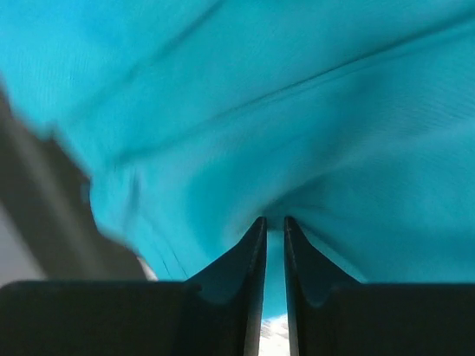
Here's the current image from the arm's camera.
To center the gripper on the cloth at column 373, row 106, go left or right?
Right for the cloth at column 373, row 106.
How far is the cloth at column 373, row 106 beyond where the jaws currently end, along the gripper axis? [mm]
That'd be 8 millimeters.
